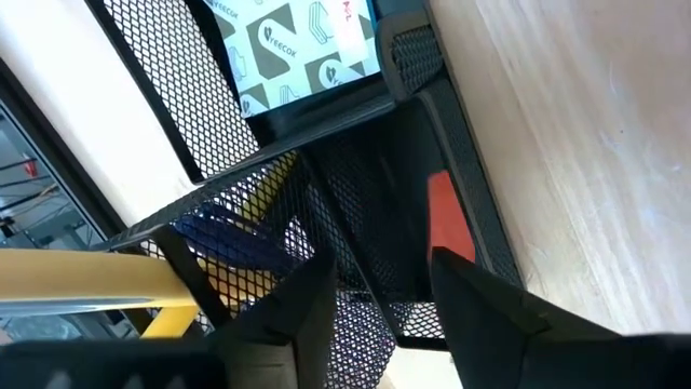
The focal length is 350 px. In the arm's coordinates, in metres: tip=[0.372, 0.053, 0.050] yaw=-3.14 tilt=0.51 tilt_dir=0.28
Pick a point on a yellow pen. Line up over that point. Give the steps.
Yellow pen: pixel (76, 283)
Spot straight below the gripper: (433, 187)
Offset right in the picture ≈ -0.042 m
Offset up in the picture ≈ 0.019 m (measured in the arm's xy plane; from this camera angle, the point appears below the landing spot)
Picture right, in the arm's axes = (cos(yaw), sin(yaw)) = (cos(-3.14), sin(-3.14)) = (-1.000, -0.002)
Picture up, in the arm's axes = (-sin(yaw), cos(yaw)) = (0.002, -1.000)
Move = offset right × picture right + offset up × picture up = -0.042 × (-1.000, -0.002) + 0.019 × (0.002, -1.000) = (0.042, -0.019) m
Target = tip + move = (0.372, 0.053) + (0.042, -0.019) = (0.414, 0.034) m
Length of the move = √(0.042² + (-0.019)²) = 0.046 m
Lined up before moving (within 0.02 m)? 0.046 ≥ 0.02, so no
